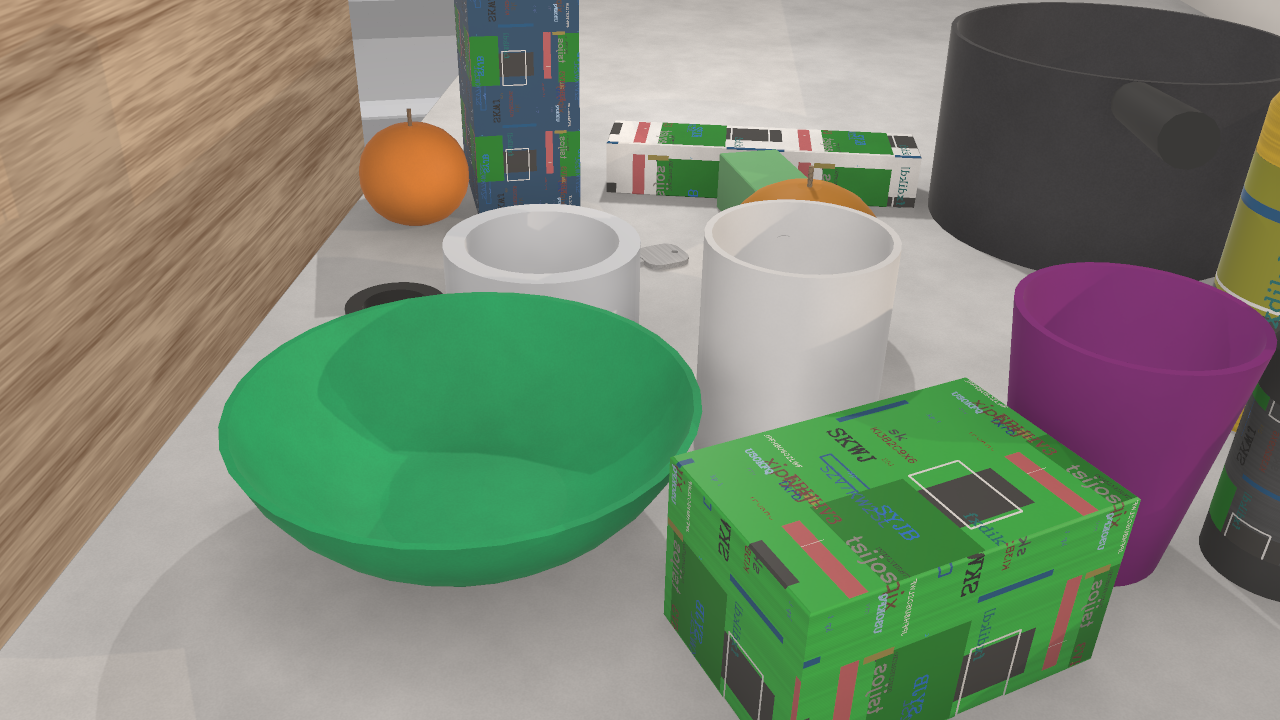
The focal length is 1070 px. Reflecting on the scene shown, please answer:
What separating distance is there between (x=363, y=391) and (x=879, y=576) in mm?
245

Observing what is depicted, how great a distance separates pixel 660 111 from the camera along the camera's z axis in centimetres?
87.7

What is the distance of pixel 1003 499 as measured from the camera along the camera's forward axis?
322 mm

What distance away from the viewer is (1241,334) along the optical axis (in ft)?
1.217

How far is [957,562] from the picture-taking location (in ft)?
0.974

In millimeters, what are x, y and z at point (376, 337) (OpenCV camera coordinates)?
(-112, -10, 457)

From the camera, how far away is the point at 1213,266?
2.018ft

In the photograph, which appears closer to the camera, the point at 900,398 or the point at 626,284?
the point at 900,398

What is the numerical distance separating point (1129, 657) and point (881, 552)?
122mm

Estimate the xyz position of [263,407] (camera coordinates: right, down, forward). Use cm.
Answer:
(-14.3, 1.8, 40.9)

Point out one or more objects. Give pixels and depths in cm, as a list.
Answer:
- pot (1067, 143): 58.3 cm
- bowl (460, 434): 45.7 cm

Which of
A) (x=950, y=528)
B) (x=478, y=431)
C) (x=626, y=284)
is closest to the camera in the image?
(x=950, y=528)

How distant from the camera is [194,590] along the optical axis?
1.242 feet

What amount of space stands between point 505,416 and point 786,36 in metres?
0.768

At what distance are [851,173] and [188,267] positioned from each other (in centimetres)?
68.9

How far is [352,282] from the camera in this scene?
1.946 ft

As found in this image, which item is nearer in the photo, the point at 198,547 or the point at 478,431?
the point at 198,547

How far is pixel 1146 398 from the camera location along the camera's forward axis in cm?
33.8
